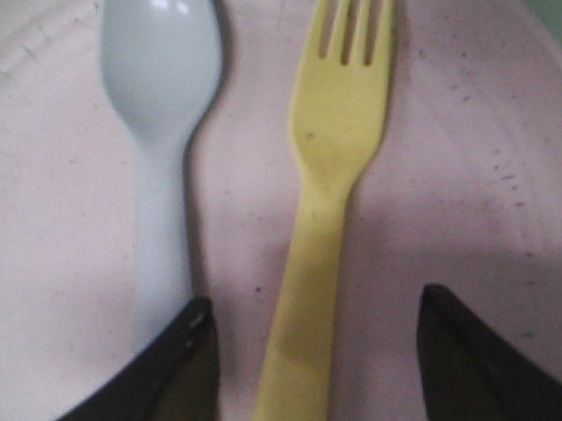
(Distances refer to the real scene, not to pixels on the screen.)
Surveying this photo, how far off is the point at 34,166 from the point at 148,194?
1.33 inches

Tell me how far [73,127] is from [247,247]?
5.9cm

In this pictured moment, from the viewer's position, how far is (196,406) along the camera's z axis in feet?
0.312

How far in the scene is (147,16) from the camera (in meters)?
0.159

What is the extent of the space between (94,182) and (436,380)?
0.350ft

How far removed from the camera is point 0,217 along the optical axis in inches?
6.43

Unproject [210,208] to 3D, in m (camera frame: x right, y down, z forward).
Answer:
(-0.019, -0.001, 0.161)

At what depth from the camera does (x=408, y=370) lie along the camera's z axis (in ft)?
0.510

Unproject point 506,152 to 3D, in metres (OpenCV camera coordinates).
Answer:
(0.061, -0.016, 0.152)

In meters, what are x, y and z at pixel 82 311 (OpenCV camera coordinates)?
(-0.053, 0.027, 0.161)

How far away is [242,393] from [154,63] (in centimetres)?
9.3

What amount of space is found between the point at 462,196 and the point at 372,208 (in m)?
0.025

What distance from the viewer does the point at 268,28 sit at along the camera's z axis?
16.1cm

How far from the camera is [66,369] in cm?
16.1

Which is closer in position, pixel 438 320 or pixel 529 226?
pixel 438 320

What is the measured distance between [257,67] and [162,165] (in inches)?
1.50

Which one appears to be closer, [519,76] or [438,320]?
[438,320]

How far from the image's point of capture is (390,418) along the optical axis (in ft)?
0.511

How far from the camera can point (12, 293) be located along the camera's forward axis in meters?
0.162

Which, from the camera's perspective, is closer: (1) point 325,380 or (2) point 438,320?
(2) point 438,320

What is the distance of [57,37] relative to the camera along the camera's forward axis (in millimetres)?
165
